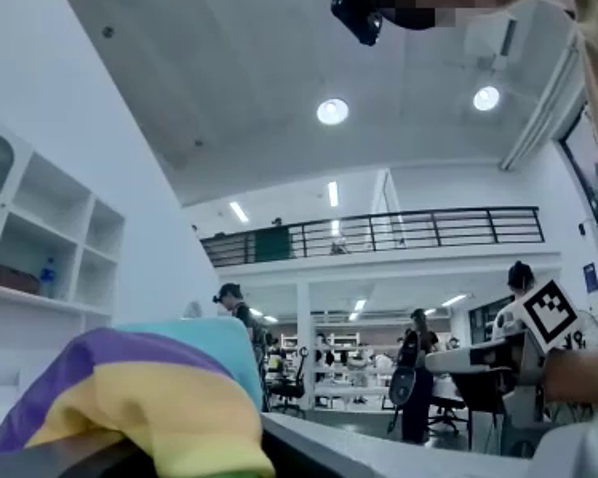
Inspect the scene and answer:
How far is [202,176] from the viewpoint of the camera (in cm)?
632.7

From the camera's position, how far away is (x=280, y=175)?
19.790ft

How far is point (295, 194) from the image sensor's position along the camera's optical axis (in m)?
7.528

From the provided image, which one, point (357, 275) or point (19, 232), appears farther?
point (357, 275)

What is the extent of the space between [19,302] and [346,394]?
5068 millimetres

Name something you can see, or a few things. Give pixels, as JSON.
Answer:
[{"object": "clothing", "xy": [165, 414]}]

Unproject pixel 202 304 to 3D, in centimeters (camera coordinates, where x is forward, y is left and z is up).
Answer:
(256.5, 110.3, -75.1)

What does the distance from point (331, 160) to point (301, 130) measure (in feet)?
3.572

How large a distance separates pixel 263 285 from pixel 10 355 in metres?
4.479

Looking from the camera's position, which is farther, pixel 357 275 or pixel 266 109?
pixel 266 109

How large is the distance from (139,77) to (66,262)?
16.604 feet

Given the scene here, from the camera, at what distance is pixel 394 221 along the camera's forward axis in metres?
5.469

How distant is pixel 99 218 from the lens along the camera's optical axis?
117.9cm

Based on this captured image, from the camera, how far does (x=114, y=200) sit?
4.788ft

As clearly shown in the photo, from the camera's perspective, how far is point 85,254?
980 millimetres

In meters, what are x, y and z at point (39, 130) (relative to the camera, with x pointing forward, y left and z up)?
(0.876, 1.418, 0.765)

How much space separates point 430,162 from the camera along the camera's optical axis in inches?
222.71

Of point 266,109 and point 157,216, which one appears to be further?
point 266,109
